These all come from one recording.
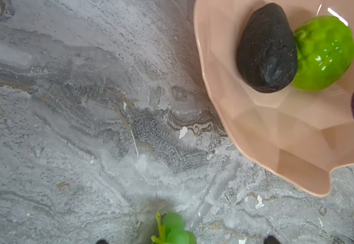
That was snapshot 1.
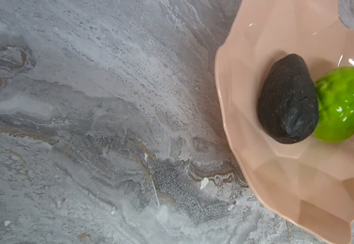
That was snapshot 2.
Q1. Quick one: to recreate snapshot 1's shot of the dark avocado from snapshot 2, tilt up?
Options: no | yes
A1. no

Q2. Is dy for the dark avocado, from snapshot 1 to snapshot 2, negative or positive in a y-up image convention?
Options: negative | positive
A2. negative

